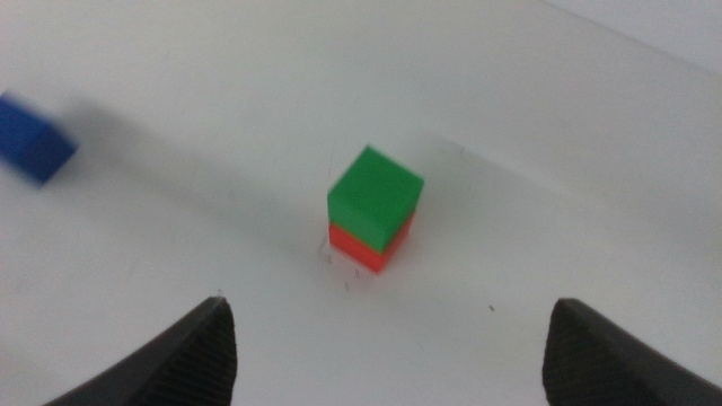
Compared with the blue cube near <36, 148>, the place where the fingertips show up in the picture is lower.
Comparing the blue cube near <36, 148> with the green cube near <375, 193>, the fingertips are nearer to the green cube.
